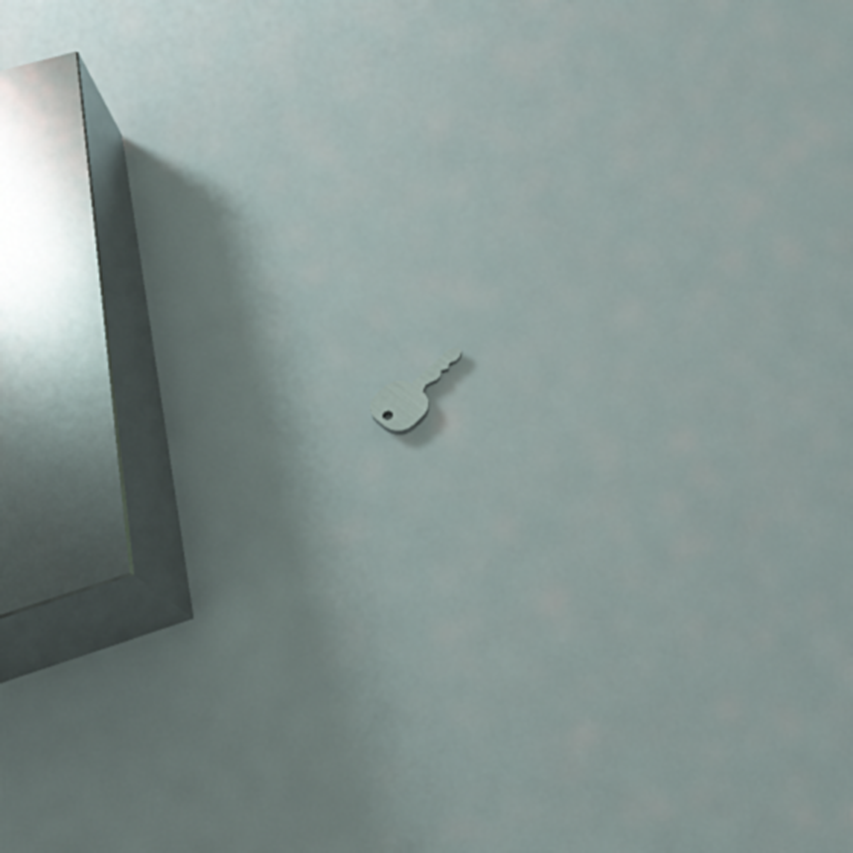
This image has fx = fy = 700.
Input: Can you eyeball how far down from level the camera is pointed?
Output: 59°
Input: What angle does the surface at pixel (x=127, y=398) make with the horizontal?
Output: 90°
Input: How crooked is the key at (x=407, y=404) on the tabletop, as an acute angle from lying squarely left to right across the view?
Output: 47°
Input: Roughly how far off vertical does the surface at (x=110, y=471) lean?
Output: 89°
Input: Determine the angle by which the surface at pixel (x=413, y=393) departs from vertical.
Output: 87°
